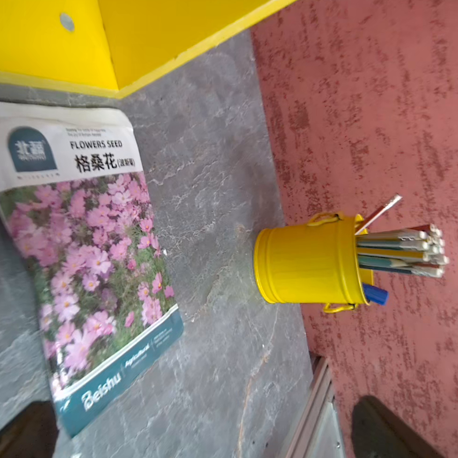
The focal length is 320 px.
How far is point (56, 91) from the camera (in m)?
0.196
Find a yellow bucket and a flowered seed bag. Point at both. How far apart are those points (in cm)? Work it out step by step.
Yellow bucket: pixel (304, 257), depth ≈ 34.9 cm
Flowered seed bag: pixel (61, 158), depth ≈ 18.7 cm
Difference across the image ≈ 20.7 cm
Depth difference = 34.9 - 18.7 = 16.2 cm
Straight-line distance = √(difference across the image² + depth difference²) = √(20.7² + 16.2²) = 26.3 cm
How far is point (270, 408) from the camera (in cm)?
37.8
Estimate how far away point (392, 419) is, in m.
0.081
